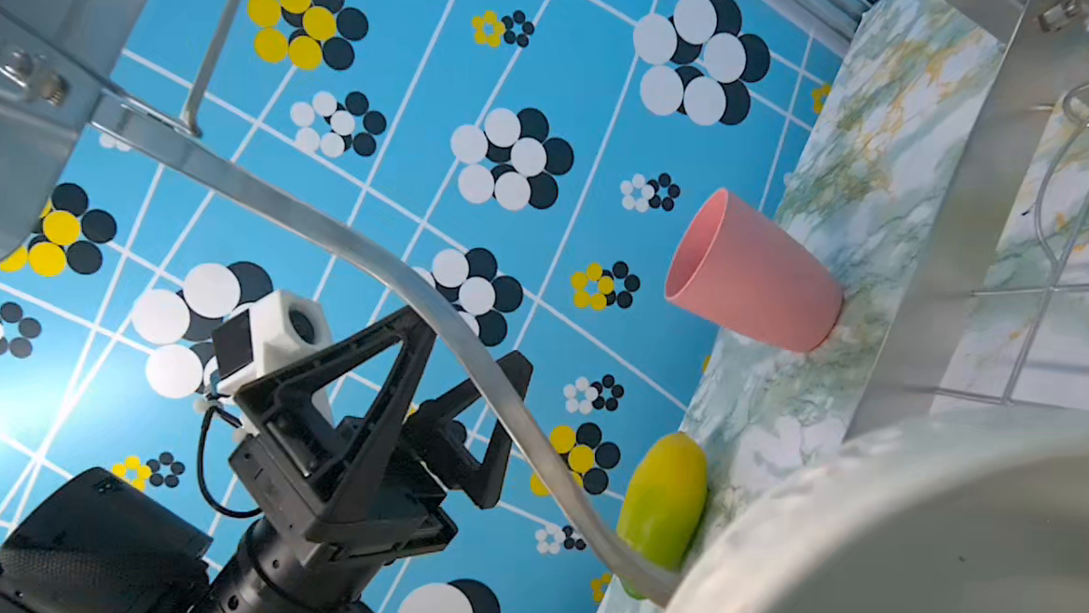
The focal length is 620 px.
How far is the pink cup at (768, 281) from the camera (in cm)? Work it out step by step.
Physical size: about 12.2 cm
Edge pixels: (682, 238), (839, 316)
Apparent size = sqrt((839 - 682)^2 + (316 - 238)^2) = 175 px
Distance = focal length * physical size / apparent size = 620 * 12.2 / 175 = 43.2 cm
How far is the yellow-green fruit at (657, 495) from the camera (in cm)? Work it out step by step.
Physical size: about 5.9 cm
Edge pixels: (629, 487), (704, 510)
Apparent size = sqrt((704 - 629)^2 + (510 - 487)^2) = 78 px
Distance = focal length * physical size / apparent size = 620 * 5.9 / 78 = 46.9 cm
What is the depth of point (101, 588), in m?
0.272
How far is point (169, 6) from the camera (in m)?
0.563
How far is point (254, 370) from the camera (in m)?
0.302
